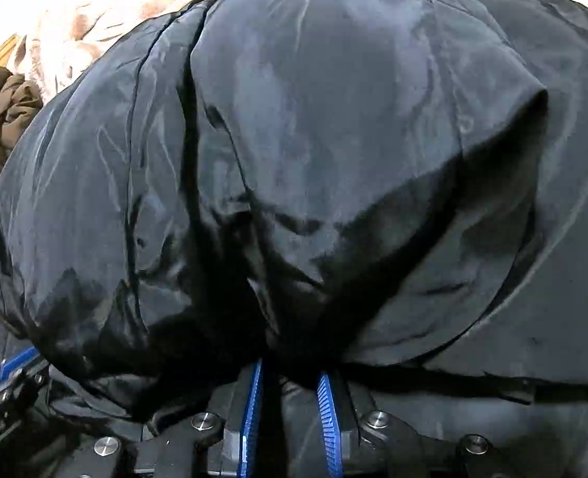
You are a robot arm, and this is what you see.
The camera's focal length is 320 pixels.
deeper object, pixel column 207, row 449 vs pixel column 223, row 351: Pixel column 223, row 351
range to pixel column 124, row 424: 107 millimetres
pixel column 189, row 260 depth value: 80 millimetres
camera-to-pixel column 165, row 66 distance: 83 millimetres
viewer distance to pixel column 220, row 62: 77 millimetres
